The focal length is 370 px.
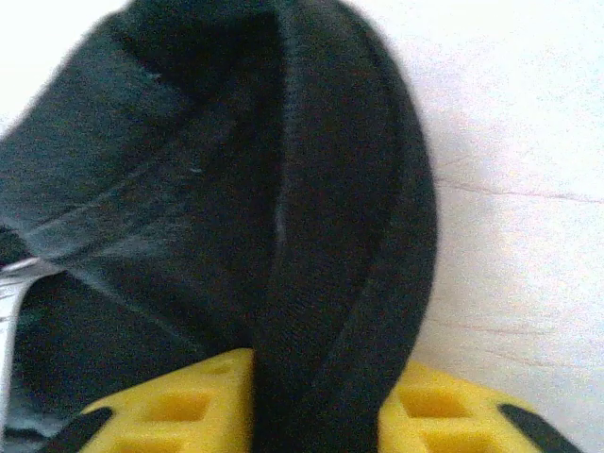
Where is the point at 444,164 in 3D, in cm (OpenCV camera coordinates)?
(3.2, -1.4, 8.0)

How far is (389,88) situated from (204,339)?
0.268ft

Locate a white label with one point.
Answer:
[13, 293]

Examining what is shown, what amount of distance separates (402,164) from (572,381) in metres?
0.06

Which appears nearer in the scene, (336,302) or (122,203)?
(336,302)

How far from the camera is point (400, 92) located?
0.08 metres

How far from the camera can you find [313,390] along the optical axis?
0.07 m

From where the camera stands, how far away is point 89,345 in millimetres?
122

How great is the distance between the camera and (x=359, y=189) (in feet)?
0.25

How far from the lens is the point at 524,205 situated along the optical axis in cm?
7.6

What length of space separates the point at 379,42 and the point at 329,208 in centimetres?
3.8

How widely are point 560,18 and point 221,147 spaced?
0.254 feet

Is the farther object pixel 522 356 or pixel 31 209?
pixel 31 209

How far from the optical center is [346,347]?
0.07 metres

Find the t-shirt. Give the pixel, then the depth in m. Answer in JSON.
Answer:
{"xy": [330, 283], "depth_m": 0.073}

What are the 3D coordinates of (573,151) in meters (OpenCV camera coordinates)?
(0.054, -0.015, 0.072)

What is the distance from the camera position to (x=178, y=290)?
0.346 ft

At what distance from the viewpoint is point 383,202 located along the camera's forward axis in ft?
0.25

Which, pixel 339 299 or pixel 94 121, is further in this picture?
pixel 94 121
